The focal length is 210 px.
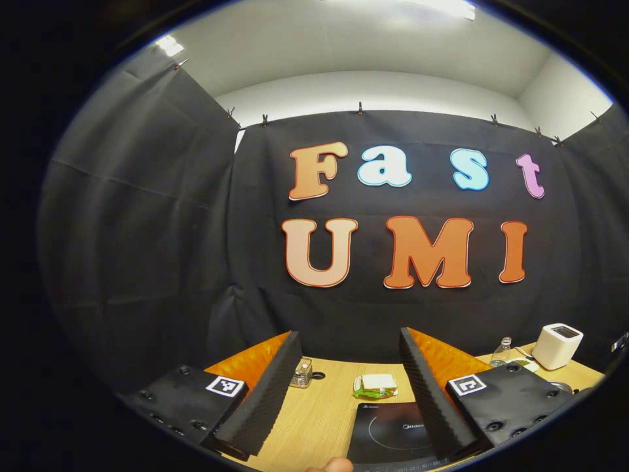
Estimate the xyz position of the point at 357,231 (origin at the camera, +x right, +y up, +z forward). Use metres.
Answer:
(0.166, 0.019, 0.800)

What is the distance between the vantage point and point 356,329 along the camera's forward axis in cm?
73.5

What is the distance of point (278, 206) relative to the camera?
0.951m

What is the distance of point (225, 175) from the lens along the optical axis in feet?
3.093

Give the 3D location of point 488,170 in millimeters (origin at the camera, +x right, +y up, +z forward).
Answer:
(771, 348, 659)

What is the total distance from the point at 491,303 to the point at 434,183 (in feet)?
2.060

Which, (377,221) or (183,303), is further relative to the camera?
(377,221)

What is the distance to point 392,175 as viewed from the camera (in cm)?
80.6

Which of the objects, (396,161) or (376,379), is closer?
(376,379)

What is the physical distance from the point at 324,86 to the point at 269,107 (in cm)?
52.2

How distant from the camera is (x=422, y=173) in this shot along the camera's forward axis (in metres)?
0.763

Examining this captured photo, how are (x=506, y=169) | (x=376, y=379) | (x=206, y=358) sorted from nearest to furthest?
(x=376, y=379), (x=206, y=358), (x=506, y=169)

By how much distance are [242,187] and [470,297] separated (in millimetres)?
1168

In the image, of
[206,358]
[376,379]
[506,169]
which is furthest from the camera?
[506,169]

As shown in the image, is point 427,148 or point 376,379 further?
point 427,148

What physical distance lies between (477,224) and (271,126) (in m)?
1.270

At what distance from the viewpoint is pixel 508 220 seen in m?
0.597

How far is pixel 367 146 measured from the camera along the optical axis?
0.875 m

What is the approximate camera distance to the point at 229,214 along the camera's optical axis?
92.8 centimetres

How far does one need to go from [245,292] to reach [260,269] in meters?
0.137

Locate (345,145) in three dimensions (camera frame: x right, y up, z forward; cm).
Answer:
(13.6, 49.9, 91.7)

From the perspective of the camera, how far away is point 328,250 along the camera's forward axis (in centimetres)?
82.6

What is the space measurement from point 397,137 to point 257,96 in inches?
63.36
